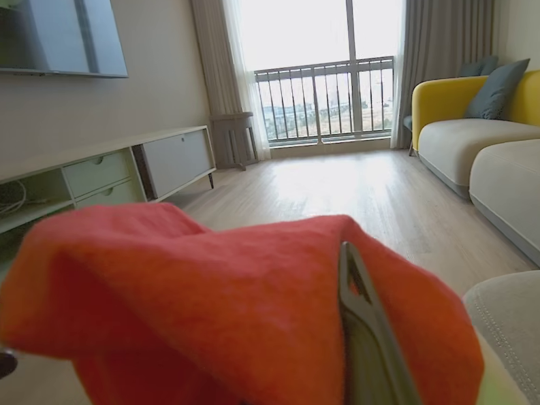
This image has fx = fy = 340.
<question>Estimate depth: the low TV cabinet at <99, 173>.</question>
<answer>6 ft</answer>
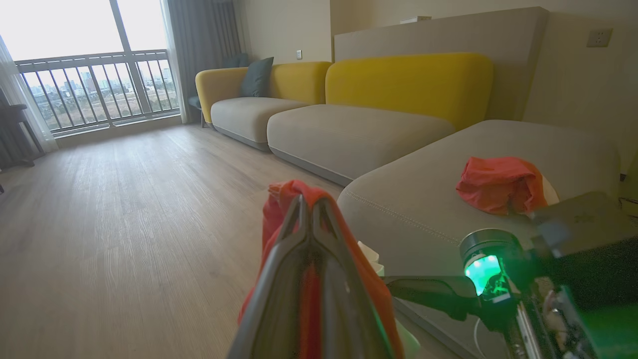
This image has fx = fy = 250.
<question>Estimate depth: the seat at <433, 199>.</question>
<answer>2 ft</answer>
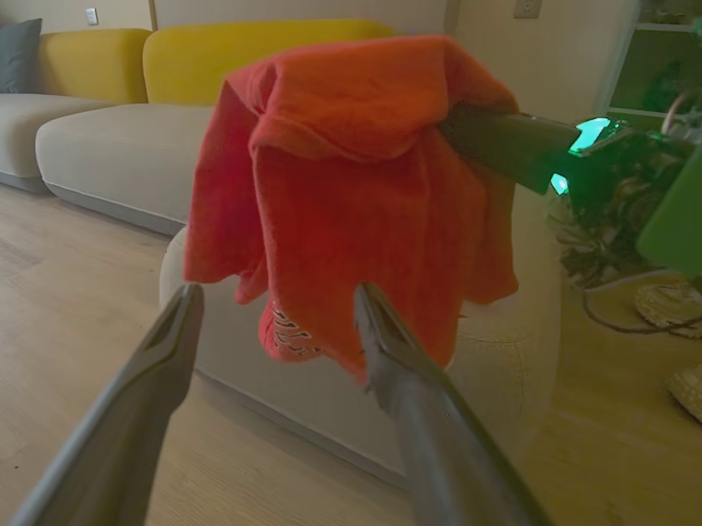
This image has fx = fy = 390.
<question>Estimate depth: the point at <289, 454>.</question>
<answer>2 ft</answer>
